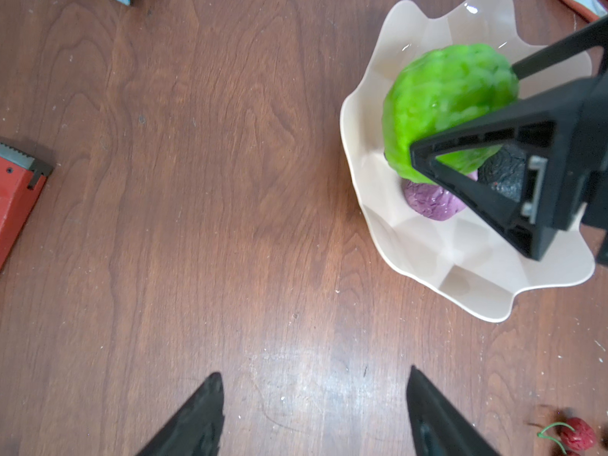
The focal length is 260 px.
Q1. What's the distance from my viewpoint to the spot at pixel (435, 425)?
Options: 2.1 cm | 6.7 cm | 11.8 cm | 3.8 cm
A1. 6.7 cm

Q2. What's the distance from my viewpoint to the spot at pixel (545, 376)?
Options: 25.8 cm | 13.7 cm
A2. 25.8 cm

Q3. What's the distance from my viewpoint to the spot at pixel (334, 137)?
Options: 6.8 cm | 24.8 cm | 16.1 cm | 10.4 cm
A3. 24.8 cm

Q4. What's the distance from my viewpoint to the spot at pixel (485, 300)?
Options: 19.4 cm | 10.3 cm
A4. 19.4 cm

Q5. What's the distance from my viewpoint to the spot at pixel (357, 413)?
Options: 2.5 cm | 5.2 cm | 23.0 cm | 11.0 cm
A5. 23.0 cm

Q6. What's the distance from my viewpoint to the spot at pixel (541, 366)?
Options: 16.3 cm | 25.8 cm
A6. 25.8 cm

